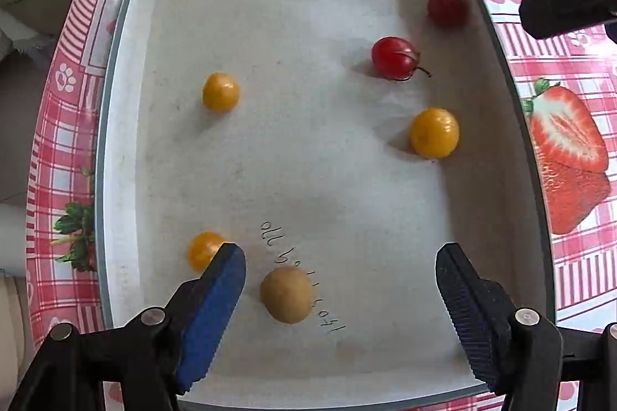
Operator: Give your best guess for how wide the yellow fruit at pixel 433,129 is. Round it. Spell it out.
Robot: Two centimetres
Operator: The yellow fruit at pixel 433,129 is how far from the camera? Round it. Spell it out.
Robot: Fifteen centimetres
